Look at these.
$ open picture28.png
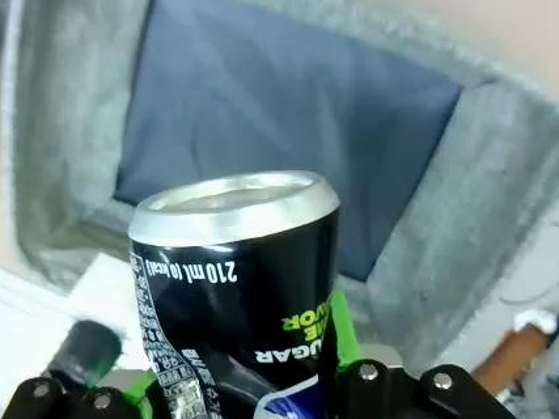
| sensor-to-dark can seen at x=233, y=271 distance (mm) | 100 |
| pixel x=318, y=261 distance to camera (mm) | 107 |
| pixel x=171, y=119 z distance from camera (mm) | 318 |
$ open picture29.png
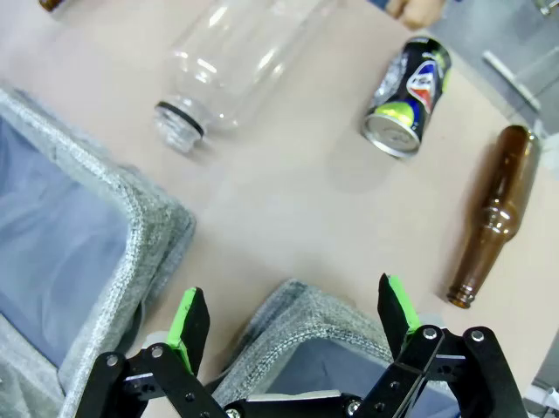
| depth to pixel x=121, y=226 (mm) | 230 |
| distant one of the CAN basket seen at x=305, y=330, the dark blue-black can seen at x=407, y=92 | dark blue-black can |
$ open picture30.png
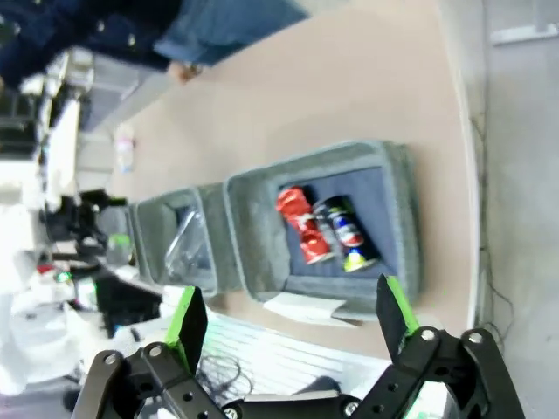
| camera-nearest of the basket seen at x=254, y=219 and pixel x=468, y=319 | pixel x=468, y=319 |
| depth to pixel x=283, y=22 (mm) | 794 |
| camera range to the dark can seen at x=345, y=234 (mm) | 446 |
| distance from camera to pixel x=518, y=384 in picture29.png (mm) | 274 |
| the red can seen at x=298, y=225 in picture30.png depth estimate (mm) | 506 |
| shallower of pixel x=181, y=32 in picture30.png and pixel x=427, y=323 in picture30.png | pixel x=427, y=323 in picture30.png |
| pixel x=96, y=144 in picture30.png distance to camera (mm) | 2259 |
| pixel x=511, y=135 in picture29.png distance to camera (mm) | 257 |
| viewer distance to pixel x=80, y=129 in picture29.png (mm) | 241 |
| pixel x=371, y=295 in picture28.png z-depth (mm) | 355 |
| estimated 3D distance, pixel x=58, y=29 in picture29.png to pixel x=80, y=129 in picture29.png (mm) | 143 |
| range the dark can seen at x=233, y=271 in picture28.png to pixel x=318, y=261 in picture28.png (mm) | 20 |
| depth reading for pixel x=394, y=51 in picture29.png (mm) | 285 |
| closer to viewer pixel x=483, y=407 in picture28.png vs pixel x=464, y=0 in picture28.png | pixel x=483, y=407 in picture28.png |
